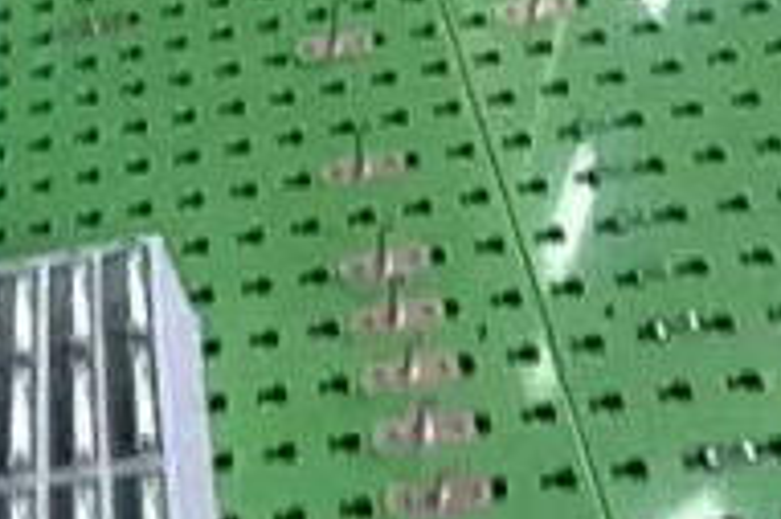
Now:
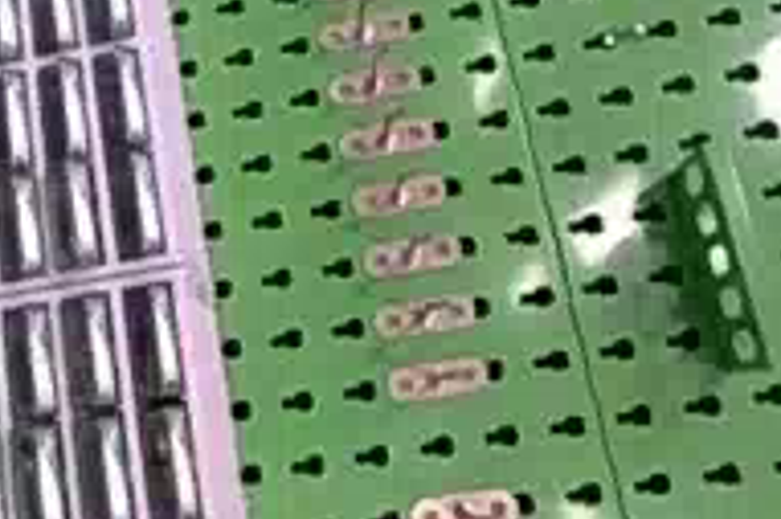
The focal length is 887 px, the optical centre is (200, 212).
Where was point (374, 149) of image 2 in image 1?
out of view
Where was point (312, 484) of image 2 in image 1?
out of view
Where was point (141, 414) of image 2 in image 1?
out of view
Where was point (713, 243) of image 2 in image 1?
out of view
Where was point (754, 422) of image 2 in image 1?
out of view
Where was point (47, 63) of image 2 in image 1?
[61, 479]
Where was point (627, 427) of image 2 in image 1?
out of view
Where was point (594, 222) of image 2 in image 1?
out of view
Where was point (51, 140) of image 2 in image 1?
out of view
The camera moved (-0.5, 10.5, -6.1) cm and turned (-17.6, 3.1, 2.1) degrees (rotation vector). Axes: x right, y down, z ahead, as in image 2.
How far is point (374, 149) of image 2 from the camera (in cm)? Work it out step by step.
Same point in image 1: out of view, so can't triangulate
Estimated depth ≈ 74.0 cm
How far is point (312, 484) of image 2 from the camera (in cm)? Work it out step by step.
Same point in image 1: out of view, so can't triangulate
Estimated depth ≈ 68.5 cm
